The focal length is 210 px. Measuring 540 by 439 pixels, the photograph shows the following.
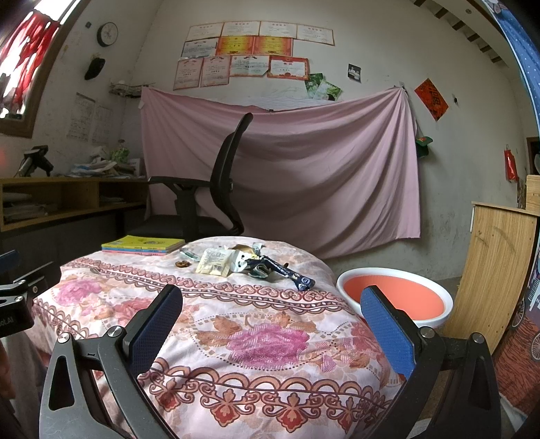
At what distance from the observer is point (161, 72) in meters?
1.169

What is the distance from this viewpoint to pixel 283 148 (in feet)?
4.018

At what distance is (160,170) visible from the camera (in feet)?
3.784

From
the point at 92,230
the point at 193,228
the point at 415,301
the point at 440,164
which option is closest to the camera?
the point at 415,301

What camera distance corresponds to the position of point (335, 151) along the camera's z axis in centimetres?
125.0

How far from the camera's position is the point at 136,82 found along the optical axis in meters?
1.163

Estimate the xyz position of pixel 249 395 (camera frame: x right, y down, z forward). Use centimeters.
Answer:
(-1.5, 13.1, 11.9)

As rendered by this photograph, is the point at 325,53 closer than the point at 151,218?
No

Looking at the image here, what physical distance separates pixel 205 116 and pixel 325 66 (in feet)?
3.039

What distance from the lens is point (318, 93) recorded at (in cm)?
123.5

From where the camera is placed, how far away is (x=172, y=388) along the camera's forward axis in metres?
0.114

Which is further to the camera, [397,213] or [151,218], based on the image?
[397,213]

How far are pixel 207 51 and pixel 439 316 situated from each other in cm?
184.3

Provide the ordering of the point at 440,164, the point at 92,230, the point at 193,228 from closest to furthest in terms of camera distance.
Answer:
the point at 193,228 < the point at 92,230 < the point at 440,164

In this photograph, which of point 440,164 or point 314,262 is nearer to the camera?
point 314,262

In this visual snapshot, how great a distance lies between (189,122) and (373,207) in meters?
1.293

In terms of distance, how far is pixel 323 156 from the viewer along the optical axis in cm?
125.3

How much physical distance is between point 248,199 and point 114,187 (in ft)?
2.631

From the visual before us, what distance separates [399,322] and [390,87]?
5.944 feet

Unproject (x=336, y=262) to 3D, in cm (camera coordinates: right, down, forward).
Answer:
(44.7, 28.9, 136.9)

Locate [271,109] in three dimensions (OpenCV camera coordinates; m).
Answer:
(0.011, -0.700, 1.230)

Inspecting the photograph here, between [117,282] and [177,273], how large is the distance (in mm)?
112

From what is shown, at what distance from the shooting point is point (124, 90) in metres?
1.034
